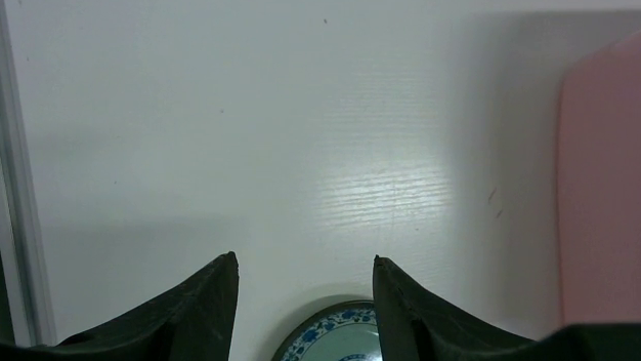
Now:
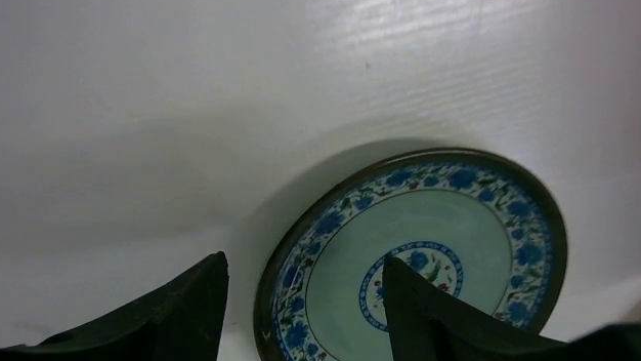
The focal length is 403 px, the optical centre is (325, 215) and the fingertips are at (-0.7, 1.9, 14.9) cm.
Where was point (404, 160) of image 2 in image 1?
[352, 304]
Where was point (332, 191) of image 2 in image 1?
[312, 316]
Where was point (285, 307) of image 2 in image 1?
out of view
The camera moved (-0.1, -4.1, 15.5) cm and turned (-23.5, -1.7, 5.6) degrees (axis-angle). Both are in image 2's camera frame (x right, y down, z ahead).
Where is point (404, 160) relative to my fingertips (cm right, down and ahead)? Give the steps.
Match in image 1: (352, 304)
Lens distortion: small
With the camera's turn undone = (352, 304) rotated by (23.5, 1.7, -5.6) degrees = (364, 133)
Disparity in x = 364 - 404 = -40 px
Pixels from centre = 364 - 325 = 39 px
Depth = (focal length * move right - pixels from centre * move ahead) / disparity = (403 * (-0.1) - 39 * 15.5) / (-40) = (-40.3 - 604.5) / (-40) = -644.8 / (-40) = 16.1 cm
Right of the camera = (x - centre x) * depth / focal length = (404 - 325) * 16.1 / 403 = 3.2 cm
Down from the camera = (y - centre y) * depth / focal length = (160 - 215) * 16.1 / 403 = -2.2 cm
Offset = (right, down, depth) - fingertips = (3.2, -2.2, 16.1) - (-0.7, 1.9, 14.9) = (3.9, -4.1, 1.2) cm
Would the fingertips close on that exact spot? no
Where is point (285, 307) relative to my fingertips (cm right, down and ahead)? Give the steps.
Match in image 1: out of view, so can't triangulate
Depth ≈ 18.0 cm
Right of the camera = (x - centre x) * depth / focal length = (285 - 325) * 18.0 / 403 = -1.8 cm
Down from the camera = (y - centre y) * depth / focal length = (307 - 215) * 18.0 / 403 = 4.1 cm
Offset = (right, down, depth) - fingertips = (-1.8, 4.1, 18.0) - (-0.7, 1.9, 14.9) = (-1.1, 2.2, 3.1) cm
Would the fingertips close on that exact spot? no
